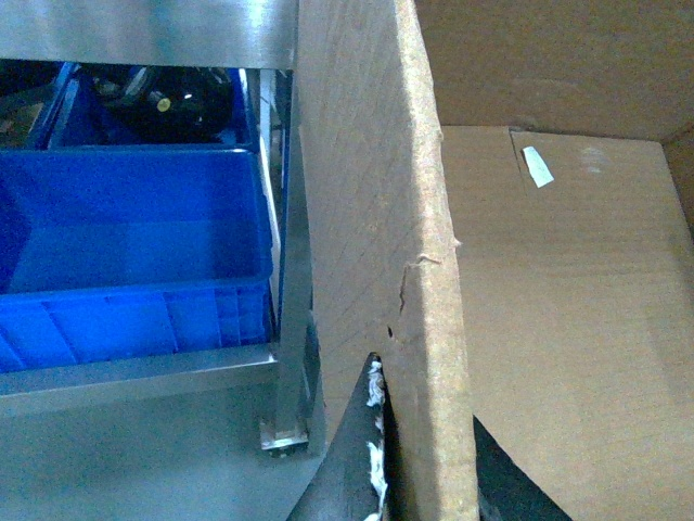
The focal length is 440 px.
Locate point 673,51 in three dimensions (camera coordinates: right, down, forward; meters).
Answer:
(0.194, -0.135, 0.267)

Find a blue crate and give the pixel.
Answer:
(131, 250)

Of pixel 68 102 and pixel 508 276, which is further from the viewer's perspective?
pixel 68 102

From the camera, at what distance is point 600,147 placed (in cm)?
34.3

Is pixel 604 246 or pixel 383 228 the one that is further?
pixel 604 246

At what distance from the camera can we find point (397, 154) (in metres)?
0.08

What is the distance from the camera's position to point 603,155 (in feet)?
1.12

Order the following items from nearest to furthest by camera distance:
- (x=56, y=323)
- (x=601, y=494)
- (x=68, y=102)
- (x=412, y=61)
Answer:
(x=412, y=61) < (x=601, y=494) < (x=56, y=323) < (x=68, y=102)

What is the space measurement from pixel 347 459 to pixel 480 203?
263 millimetres

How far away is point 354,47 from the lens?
10.5 centimetres

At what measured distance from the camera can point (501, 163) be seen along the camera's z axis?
315mm

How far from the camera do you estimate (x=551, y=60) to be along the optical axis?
0.26 m

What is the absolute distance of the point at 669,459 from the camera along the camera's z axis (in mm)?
278

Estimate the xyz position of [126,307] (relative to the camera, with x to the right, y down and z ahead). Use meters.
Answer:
(-0.315, 0.050, 0.596)

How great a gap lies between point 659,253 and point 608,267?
0.05 metres

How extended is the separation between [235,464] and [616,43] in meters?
1.00

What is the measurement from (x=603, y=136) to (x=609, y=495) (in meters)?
0.26

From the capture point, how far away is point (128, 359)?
68.2cm
